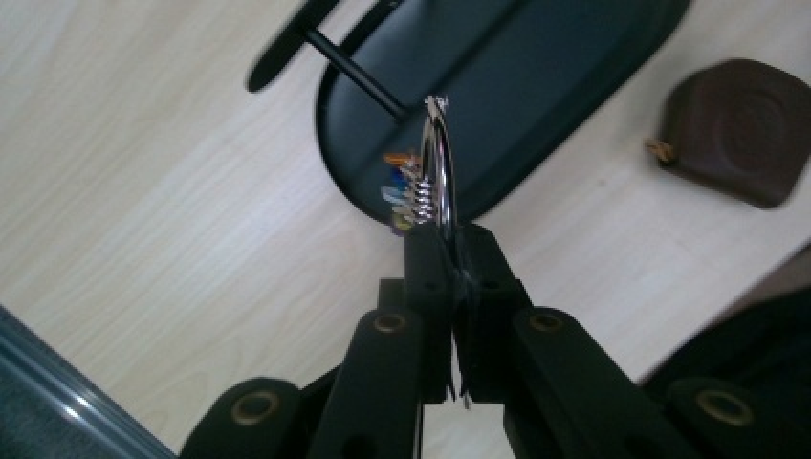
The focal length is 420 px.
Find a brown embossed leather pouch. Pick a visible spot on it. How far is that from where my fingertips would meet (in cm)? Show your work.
Where the fingertips would meet: pixel (443, 253), depth ≈ 11.2 cm
Brown embossed leather pouch: pixel (733, 144), depth ≈ 28.1 cm
Forward = object depth - fingertip depth = 28.1 - 11.2 = 16.9 cm
Right of the fingertips ≈ 21.5 cm
Down from the fingertips ≈ -6.4 cm
Distance = sqrt(forward^2 + right^2 + down^2) = sqrt(16.9^2 + 21.5^2 + (-6.4)^2) = 28.1 cm
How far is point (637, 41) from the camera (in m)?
0.299
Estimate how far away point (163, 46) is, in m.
0.292
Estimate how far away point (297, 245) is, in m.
0.318
